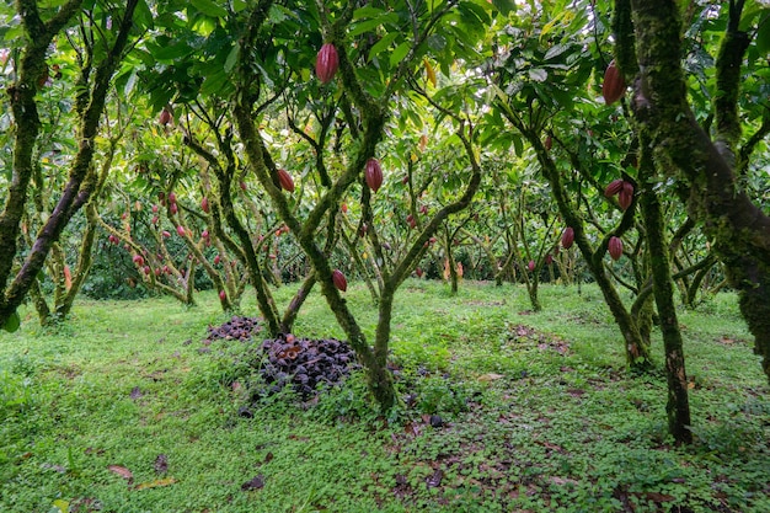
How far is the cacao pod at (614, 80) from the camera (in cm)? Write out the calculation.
Edge pixels: (611, 61), (618, 100)
True span ≈ 14.3 cm
Span in the image = √((618 - 611)² + (100 - 61)²) = 40 px
Focal length ≈ 470 px
Depth = focal length × true span / span in the image = 470 × 14.3 / 40 = 168.0 cm
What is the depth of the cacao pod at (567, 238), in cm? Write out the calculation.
Edge pixels: (569, 226), (565, 249)
True span ≈ 14.8 cm
Span in the image = √((569 - 565)² + (249 - 226)²) = 23 px
Depth = focal length × true span / span in the image = 470 × 14.8 / 23 = 302.4 cm
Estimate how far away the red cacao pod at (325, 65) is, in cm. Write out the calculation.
Edge pixels: (330, 43), (323, 83)
True span ≈ 15.6 cm
Span in the image = √((330 - 323)² + (83 - 43)²) = 41 px
Depth = focal length × true span / span in the image = 470 × 15.6 / 41 = 178.8 cm
